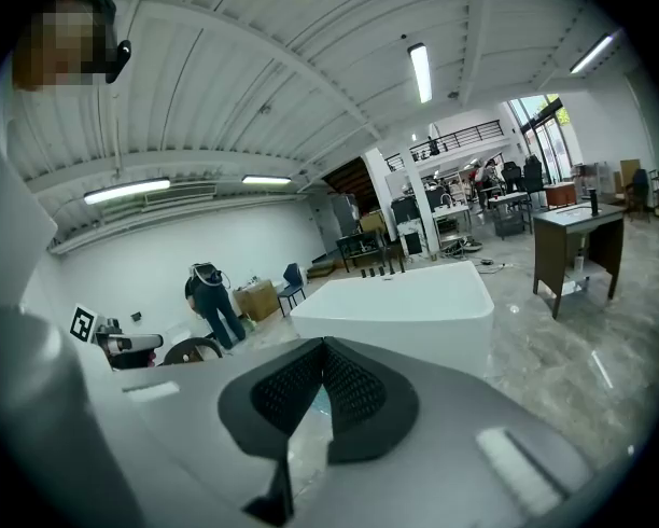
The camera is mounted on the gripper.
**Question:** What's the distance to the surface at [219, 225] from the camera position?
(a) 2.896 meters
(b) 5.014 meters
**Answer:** (a) 2.896 meters

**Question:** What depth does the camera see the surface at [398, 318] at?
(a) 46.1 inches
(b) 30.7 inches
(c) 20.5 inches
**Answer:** (b) 30.7 inches

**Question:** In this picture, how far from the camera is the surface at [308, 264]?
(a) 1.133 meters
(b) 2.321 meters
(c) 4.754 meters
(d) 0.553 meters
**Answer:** (c) 4.754 meters

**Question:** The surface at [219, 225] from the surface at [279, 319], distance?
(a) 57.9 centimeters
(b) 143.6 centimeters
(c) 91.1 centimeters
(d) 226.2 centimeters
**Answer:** (d) 226.2 centimeters

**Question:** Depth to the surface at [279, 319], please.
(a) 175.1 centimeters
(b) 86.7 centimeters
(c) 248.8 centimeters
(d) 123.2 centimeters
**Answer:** (c) 248.8 centimeters

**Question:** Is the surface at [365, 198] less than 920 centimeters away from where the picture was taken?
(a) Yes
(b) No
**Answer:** (a) Yes

